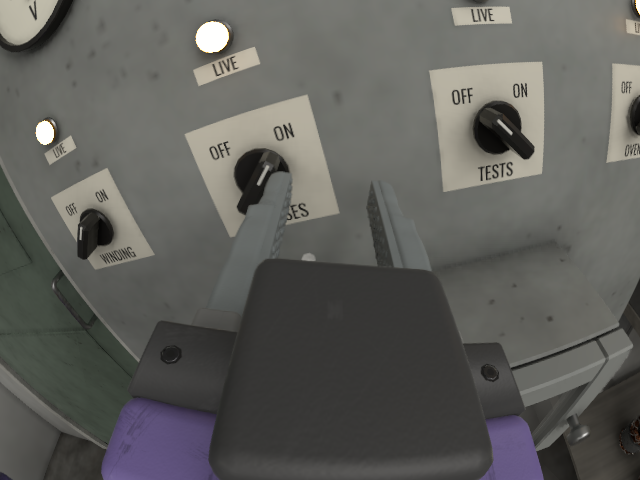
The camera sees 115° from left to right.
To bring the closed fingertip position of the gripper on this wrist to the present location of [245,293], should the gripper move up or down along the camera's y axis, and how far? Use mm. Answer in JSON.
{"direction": "down", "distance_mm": 41}

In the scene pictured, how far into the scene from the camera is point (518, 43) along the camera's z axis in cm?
15.7

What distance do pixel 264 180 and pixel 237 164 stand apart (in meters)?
0.03

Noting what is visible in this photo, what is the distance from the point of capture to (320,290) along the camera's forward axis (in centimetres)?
4.6

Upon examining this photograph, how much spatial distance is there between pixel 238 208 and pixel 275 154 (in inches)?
1.67

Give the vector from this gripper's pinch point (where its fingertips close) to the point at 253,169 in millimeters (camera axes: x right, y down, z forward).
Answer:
(-51, -22, 43)

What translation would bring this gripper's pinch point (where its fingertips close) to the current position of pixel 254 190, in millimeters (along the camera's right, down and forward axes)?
(-46, -4, 25)

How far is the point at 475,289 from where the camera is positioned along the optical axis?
0.768 ft

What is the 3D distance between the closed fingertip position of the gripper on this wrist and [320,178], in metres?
0.06

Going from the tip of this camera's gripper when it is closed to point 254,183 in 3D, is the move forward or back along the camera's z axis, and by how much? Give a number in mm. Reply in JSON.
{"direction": "forward", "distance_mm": 23}

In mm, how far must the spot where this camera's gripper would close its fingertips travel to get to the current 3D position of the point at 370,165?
62

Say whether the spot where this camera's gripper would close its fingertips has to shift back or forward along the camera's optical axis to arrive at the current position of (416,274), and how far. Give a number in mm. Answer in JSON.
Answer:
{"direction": "back", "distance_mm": 116}

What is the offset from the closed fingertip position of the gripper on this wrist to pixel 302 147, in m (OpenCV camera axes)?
(-0.017, -0.036, 0.041)

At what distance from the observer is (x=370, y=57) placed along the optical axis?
0.567 ft

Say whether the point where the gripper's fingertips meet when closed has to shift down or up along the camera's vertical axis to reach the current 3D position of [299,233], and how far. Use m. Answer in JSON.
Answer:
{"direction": "down", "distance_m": 0.021}

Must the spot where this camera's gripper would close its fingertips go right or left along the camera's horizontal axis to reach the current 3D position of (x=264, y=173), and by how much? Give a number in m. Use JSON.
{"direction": "left", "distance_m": 0.039}

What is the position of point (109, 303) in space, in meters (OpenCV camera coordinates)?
(-0.242, 0.073, 0.306)

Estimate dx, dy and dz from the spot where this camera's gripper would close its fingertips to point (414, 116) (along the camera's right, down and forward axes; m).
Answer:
(0.057, -0.056, 0.027)

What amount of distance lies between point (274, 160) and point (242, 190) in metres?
0.04

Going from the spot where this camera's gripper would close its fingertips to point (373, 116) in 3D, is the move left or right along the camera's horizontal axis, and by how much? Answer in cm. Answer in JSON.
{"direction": "right", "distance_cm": 2.9}
